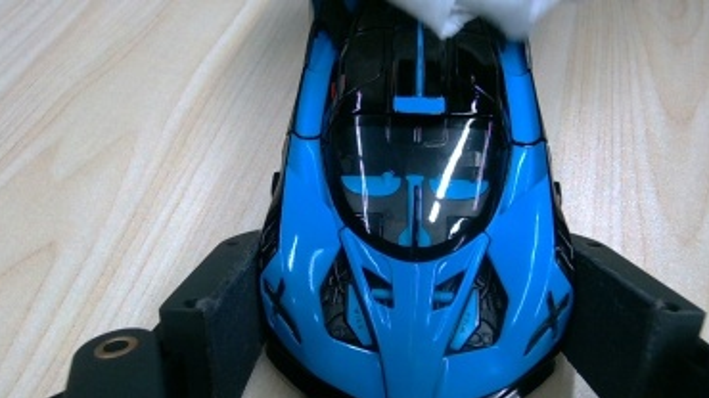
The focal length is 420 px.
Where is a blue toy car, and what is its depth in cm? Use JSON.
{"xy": [416, 261], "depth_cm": 7.8}
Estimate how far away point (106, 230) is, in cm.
11.8
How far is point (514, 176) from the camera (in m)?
0.09
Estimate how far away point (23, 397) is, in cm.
9.9
